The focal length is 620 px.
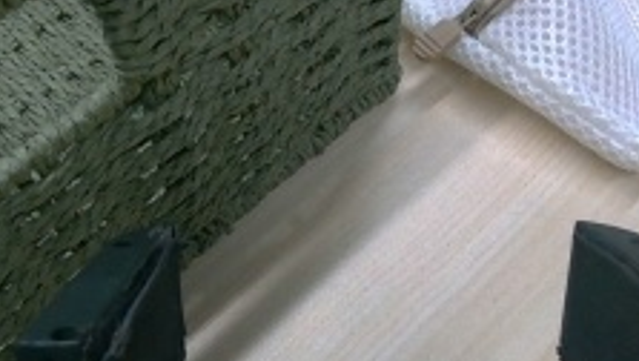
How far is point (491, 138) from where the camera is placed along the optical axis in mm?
210

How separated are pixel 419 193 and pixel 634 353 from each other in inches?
4.80

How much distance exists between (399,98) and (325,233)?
59mm

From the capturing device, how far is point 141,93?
136 mm

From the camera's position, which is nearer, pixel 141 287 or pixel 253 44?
pixel 141 287

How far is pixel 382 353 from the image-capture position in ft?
0.565

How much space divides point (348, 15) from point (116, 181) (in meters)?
0.077

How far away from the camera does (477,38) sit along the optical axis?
0.712 feet

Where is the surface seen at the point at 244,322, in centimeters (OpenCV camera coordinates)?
(-2.2, 4.1, 17.8)

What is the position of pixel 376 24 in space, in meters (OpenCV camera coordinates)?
(0.017, -0.047, 0.190)

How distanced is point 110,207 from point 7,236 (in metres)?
0.024

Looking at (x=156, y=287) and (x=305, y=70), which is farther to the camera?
(x=305, y=70)

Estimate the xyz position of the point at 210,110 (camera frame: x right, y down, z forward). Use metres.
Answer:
(-0.026, -0.017, 0.151)

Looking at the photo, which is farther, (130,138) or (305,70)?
(305,70)

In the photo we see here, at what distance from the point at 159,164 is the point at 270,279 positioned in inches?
2.12

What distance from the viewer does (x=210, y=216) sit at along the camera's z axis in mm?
178

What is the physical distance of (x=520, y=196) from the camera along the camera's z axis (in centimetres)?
19.8

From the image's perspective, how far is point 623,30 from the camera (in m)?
0.218

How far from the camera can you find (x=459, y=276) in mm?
184

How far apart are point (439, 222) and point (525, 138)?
0.044 meters

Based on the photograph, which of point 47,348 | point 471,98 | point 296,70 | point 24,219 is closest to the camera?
point 47,348

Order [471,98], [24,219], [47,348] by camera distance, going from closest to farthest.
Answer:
[47,348] < [24,219] < [471,98]

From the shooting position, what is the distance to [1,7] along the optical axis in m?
0.097
